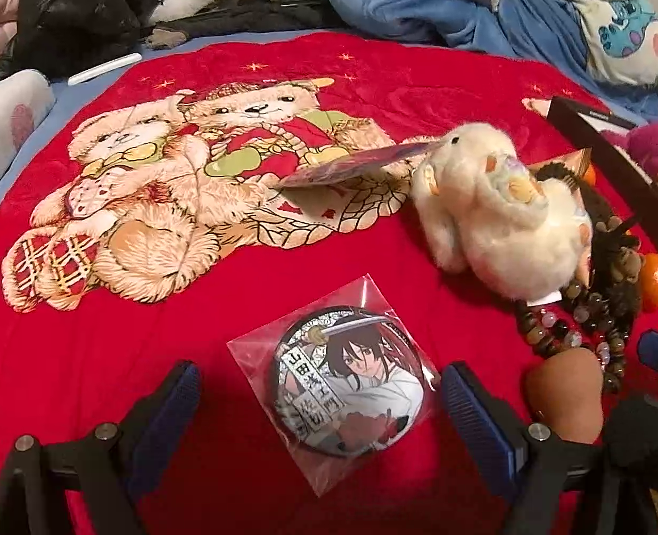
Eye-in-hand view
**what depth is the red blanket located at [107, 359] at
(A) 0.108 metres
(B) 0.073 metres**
A

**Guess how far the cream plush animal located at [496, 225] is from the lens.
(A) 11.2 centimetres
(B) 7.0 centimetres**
A

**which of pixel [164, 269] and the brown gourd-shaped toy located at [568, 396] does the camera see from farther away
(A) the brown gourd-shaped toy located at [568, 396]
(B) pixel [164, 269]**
B

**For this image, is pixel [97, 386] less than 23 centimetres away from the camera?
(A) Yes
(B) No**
A

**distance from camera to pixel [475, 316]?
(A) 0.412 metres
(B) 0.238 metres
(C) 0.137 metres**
C

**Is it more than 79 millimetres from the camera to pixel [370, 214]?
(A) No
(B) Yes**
B

